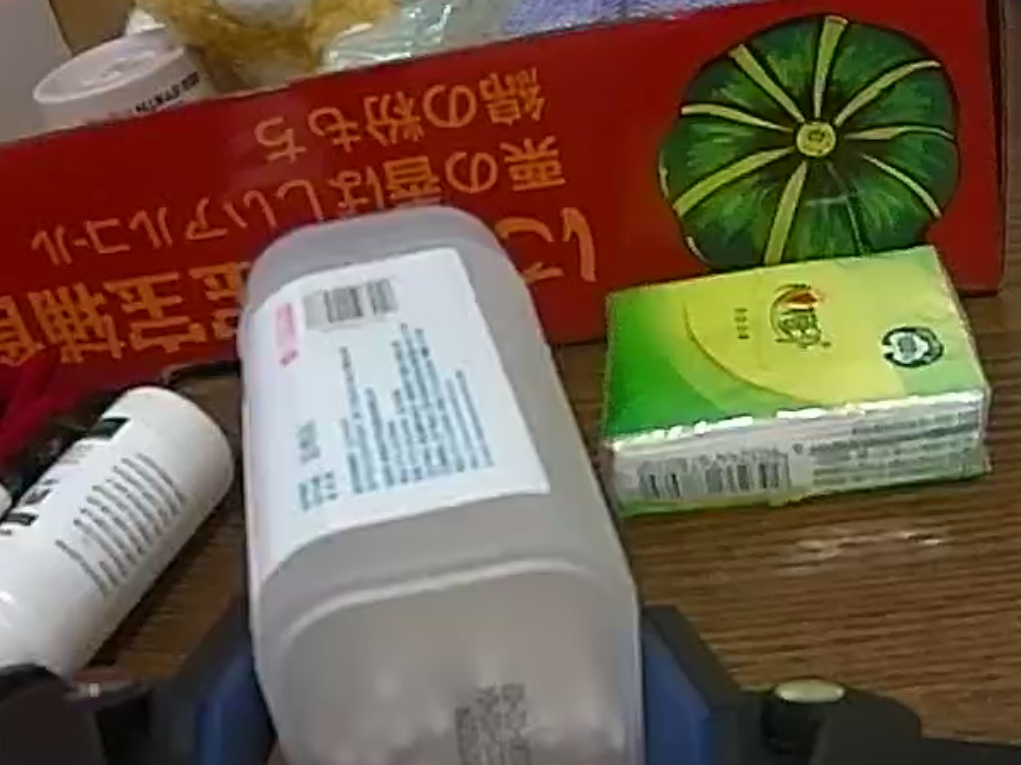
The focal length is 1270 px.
* **the green tissue pack width estimate (centimeters):** 6.5
* **farther from lens, the green tissue pack or the red cardboard box:** red cardboard box
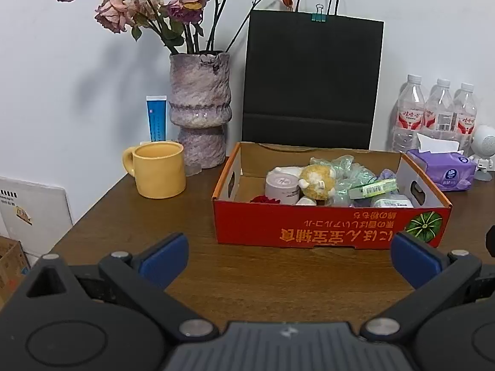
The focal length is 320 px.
* **farther from lens, the black paper bag or the yellow mug:** black paper bag
